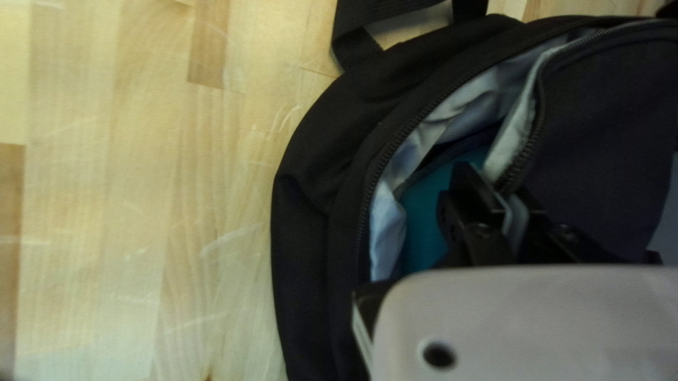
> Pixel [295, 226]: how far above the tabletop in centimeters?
around 1.9 cm
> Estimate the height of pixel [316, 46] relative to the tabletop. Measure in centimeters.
around 0.0 cm
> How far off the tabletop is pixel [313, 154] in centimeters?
around 2.4 cm
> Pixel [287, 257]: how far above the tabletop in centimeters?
around 1.8 cm
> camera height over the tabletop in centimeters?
around 18.4 cm
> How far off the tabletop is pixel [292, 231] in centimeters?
around 1.8 cm
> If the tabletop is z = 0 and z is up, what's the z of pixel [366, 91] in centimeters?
around 2.3 cm
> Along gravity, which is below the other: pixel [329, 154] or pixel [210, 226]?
pixel [210, 226]
